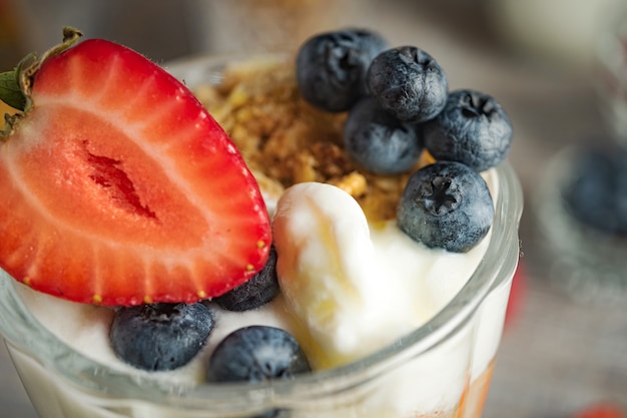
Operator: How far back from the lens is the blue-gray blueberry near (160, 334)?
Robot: 0.18 metres
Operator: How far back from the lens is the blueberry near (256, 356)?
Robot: 0.17 metres
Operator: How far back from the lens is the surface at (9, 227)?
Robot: 0.18 metres
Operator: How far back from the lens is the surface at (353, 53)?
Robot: 0.22 metres
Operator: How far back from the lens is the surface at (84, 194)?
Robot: 0.18 metres
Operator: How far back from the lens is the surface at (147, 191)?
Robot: 0.18 metres
